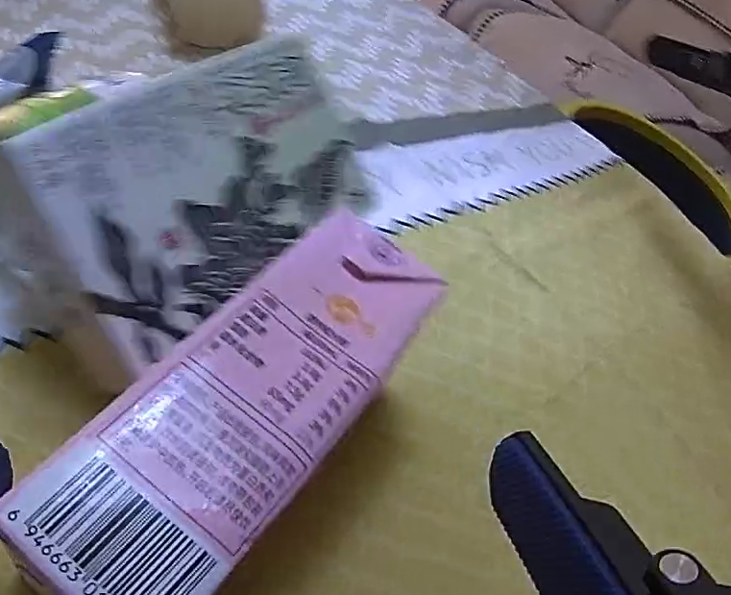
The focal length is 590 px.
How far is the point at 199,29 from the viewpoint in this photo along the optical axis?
30.7 centimetres

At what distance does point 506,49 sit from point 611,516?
1.577m

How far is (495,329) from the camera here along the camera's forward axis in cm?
22.6

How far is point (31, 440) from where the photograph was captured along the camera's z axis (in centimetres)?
14.0

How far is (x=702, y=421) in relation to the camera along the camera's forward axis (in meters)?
0.229

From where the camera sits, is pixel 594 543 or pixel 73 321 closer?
pixel 594 543

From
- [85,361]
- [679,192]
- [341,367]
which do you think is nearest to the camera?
[341,367]

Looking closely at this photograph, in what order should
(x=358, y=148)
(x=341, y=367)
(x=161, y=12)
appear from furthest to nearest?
1. (x=161, y=12)
2. (x=358, y=148)
3. (x=341, y=367)

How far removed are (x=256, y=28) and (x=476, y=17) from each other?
145.6 centimetres

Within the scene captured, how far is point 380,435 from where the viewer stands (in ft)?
0.586

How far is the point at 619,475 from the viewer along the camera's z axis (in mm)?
195

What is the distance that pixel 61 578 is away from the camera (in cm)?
7.8

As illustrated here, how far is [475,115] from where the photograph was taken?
0.353m

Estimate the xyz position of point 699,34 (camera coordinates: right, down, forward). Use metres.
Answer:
(1.078, -0.774, 1.486)

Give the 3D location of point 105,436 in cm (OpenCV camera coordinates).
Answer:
(-4.5, 2.5, 9.4)

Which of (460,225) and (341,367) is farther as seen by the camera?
(460,225)

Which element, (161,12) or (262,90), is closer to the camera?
(262,90)

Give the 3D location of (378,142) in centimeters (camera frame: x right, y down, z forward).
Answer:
(0.8, -7.8, 29.3)

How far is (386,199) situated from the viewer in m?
0.261

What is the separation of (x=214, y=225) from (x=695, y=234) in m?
0.326

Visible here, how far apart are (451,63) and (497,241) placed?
19.6 cm

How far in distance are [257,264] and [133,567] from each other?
98mm

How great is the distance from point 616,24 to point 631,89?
2.185 feet
